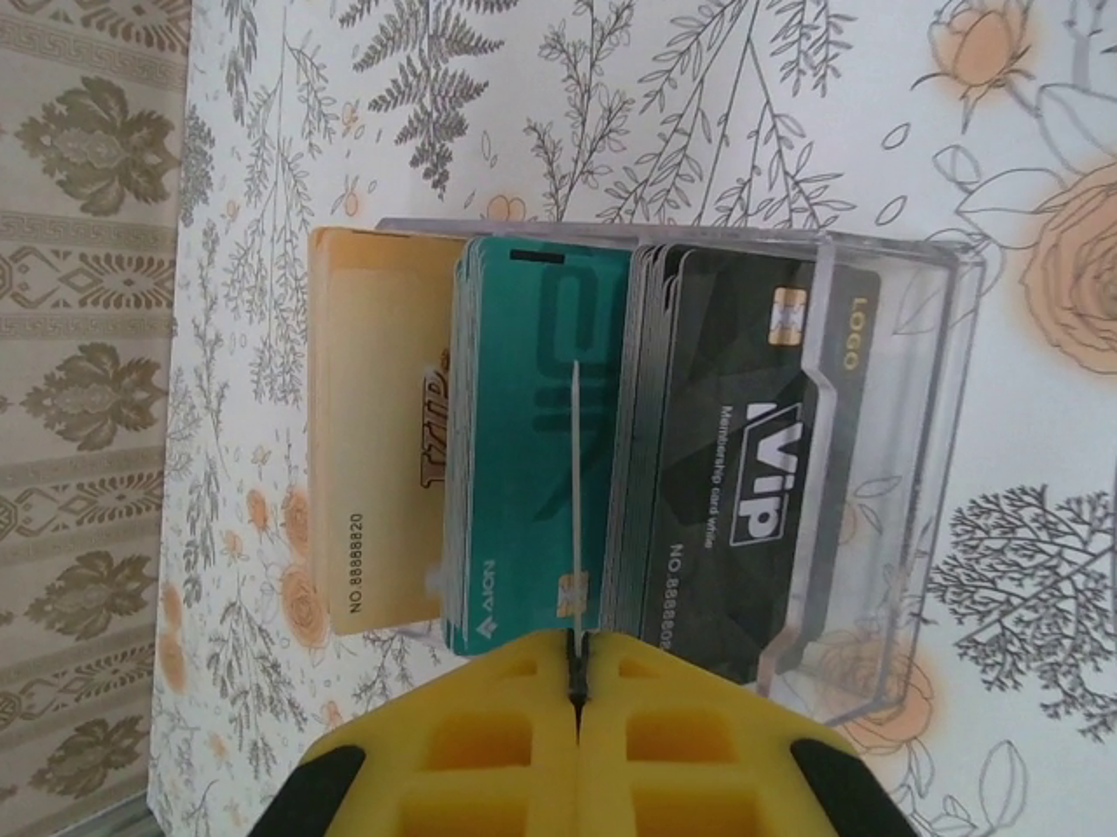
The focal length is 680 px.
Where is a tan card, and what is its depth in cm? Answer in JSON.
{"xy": [381, 286], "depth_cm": 14.8}
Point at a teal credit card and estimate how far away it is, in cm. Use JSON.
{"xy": [552, 297], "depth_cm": 14.1}
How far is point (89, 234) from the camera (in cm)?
36.4
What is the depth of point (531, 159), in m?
0.208
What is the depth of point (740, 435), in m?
0.133
